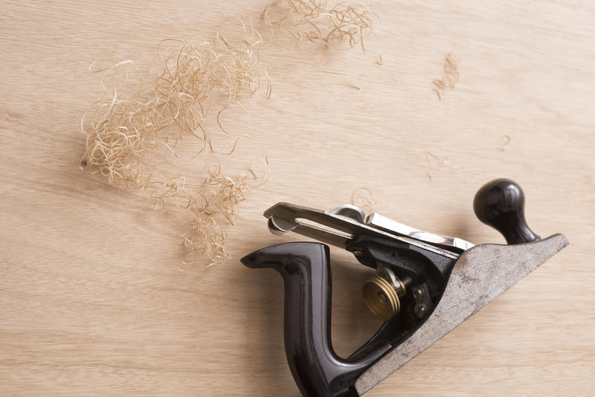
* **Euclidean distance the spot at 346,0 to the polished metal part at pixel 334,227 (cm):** 21.2
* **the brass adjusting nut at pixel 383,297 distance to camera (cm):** 56.3
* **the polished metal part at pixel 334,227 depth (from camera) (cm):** 54.8
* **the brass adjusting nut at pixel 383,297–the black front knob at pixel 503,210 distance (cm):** 12.8
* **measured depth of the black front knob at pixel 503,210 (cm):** 59.3
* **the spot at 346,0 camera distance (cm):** 62.6
